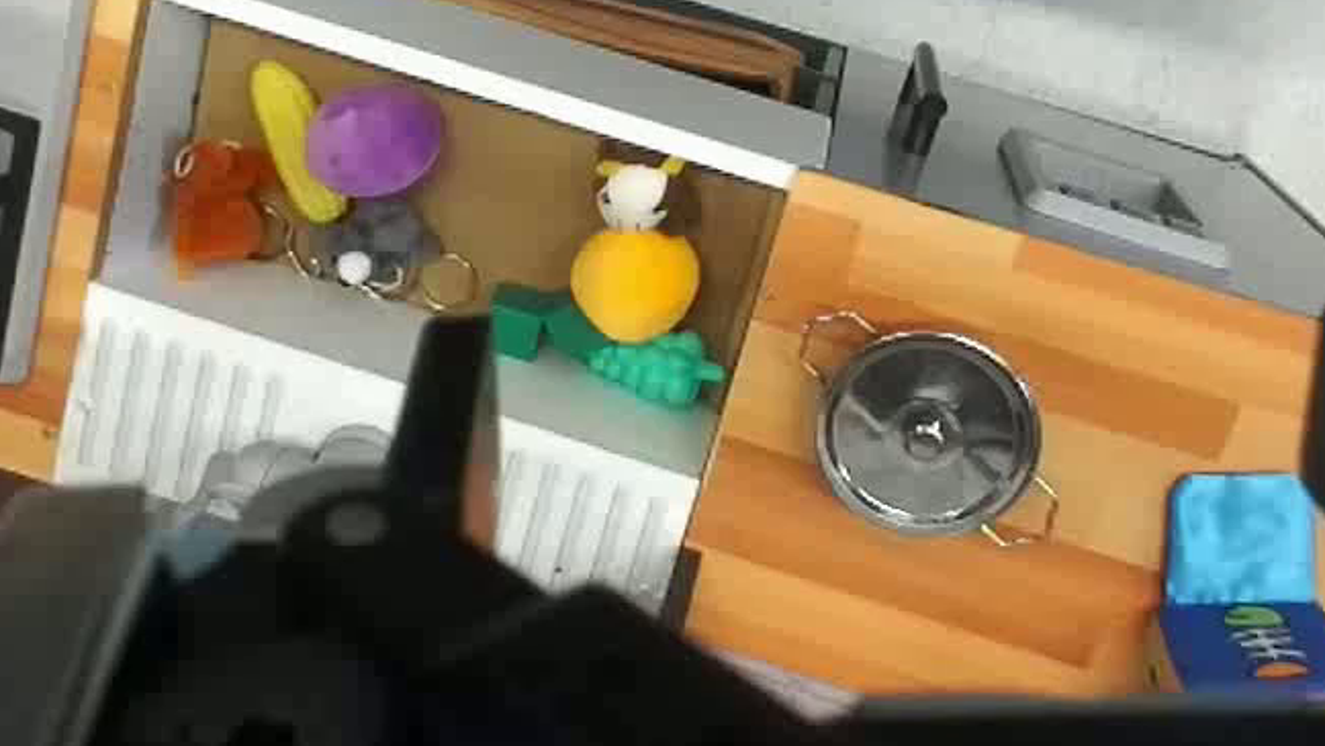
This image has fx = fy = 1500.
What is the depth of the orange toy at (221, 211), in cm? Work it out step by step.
Physical size ~ 6.4 cm
Edge pixels: (221, 142), (221, 262)
Size in the image = 262 - 142 = 120 px
Depth = focal length * physical size / size in the image = 1500 * 6.4 / 120 = 80.0 cm
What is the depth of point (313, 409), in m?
0.743
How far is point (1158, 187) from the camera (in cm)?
91.2
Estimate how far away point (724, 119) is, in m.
0.744
